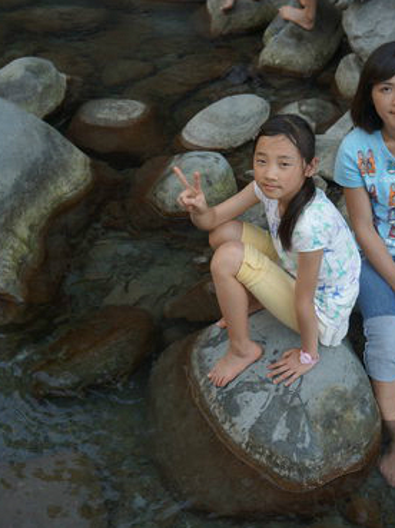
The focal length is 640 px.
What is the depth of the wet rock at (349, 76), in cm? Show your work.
Opposite edges: (353, 52), (341, 97)
Physical size ≈ 39.2 cm
Size in the image = √((353 − 341)² + (97 − 52)²) = 47 px
Depth = focal length × physical size ÷ size in the image = 640 × 39.2 ÷ 47 = 533.8 cm
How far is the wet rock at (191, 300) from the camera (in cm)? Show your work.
Opposite edges: (163, 309), (219, 309)
Physical size ≈ 31.9 cm
Size in the image = 219 − 163 = 56 px
Depth = focal length × physical size ÷ size in the image = 640 × 31.9 ÷ 56 = 364.6 cm
